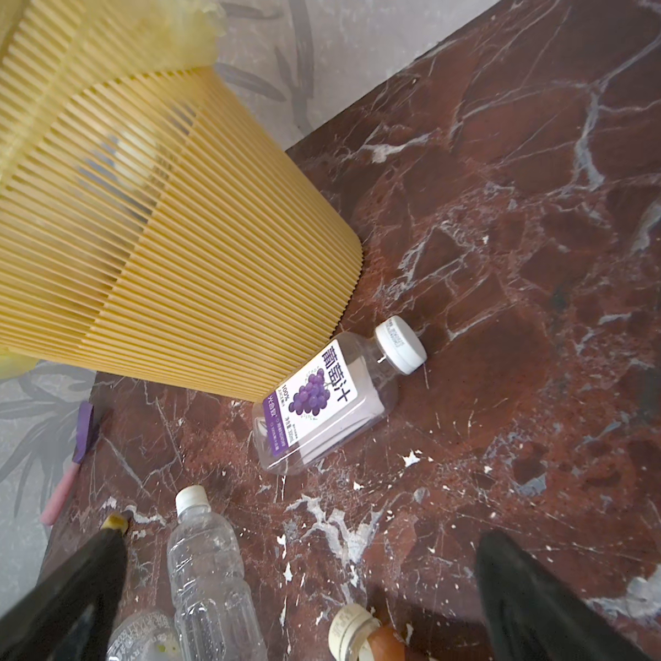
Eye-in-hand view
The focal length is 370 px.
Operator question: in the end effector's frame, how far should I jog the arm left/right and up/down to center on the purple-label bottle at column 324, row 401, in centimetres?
right by 2.6 and down by 8.8
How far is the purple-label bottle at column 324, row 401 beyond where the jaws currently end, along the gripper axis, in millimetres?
176
